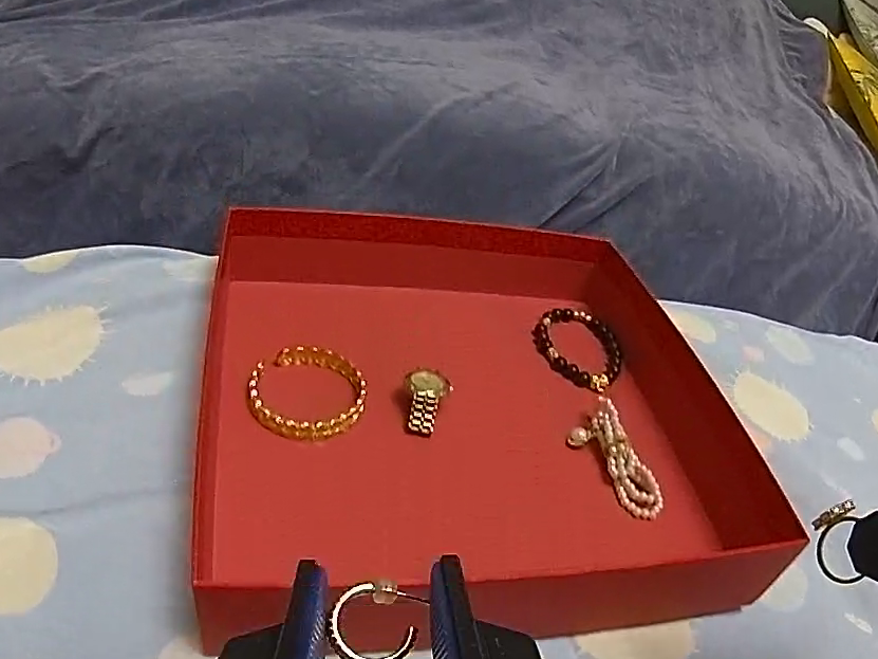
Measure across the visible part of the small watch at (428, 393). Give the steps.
True size: about 3.3 cm
Edge pixels: (428, 369), (428, 435)
Size in pixels = 435 - 369 = 66 px
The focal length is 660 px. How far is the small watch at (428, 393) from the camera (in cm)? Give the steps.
Distance from the camera = focal length * true size / size in pixels = 660 * 3.3 / 66 = 33.0 cm
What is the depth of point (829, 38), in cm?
110.1
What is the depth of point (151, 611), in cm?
22.0
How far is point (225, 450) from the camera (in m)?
0.282
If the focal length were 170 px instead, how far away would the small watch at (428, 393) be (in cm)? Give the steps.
Distance from the camera = focal length * true size / size in pixels = 170 * 3.3 / 66 = 8.5 cm
